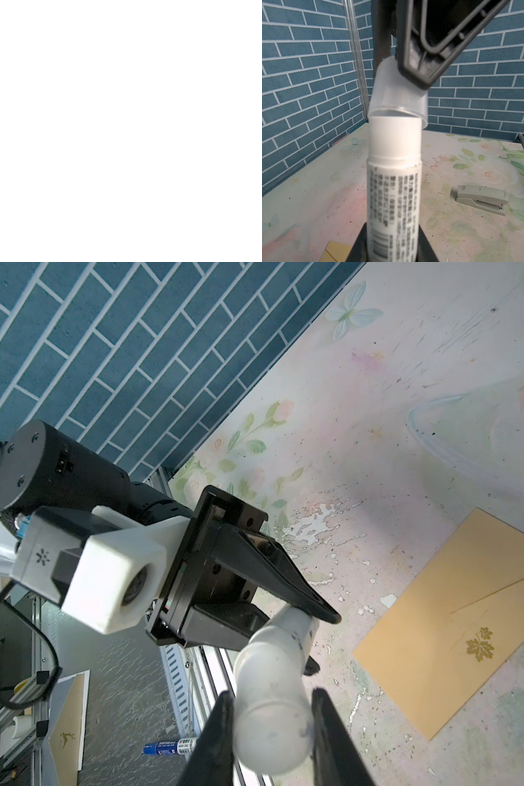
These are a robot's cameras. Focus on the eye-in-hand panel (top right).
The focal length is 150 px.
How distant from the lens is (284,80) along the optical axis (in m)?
0.49

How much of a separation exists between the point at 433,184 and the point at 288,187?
45.6 cm

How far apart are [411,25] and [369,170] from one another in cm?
5.6

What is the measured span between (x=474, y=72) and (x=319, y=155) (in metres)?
0.71

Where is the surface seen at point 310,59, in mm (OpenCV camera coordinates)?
(-309, -243, 560)

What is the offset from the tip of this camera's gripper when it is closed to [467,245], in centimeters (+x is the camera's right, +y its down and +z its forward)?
(14.9, 15.3, 18.6)

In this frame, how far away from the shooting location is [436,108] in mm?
704

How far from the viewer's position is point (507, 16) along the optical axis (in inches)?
19.33

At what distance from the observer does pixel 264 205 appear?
1.309 ft

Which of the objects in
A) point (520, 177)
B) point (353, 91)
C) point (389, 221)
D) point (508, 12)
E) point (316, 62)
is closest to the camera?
point (389, 221)

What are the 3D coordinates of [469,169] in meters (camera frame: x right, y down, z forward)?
(0.237, 0.115, 0.455)

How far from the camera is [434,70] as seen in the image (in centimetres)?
6.5

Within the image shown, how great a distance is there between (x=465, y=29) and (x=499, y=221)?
38.7 centimetres

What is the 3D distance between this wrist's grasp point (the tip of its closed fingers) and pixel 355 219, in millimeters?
304

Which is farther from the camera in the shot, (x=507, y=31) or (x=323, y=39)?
(x=323, y=39)

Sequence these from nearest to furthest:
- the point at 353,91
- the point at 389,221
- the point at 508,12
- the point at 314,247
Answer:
the point at 389,221 < the point at 314,247 < the point at 508,12 < the point at 353,91

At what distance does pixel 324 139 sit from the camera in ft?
2.14

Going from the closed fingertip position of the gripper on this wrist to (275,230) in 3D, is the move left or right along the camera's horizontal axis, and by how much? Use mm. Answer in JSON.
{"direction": "left", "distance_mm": 284}

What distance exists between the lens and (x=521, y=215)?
1.052 feet

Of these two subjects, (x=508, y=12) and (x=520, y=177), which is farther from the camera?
(x=508, y=12)

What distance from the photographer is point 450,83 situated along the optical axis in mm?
634

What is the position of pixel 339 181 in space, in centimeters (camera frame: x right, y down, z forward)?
(-17.2, 15.3, 45.6)

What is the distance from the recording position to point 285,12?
1.572 ft

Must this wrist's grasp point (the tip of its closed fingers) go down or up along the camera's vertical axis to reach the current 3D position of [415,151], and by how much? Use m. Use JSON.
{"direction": "up", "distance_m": 0.050}

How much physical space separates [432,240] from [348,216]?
0.20 meters

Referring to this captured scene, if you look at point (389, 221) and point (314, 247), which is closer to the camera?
point (389, 221)

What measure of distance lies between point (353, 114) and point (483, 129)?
63.4cm
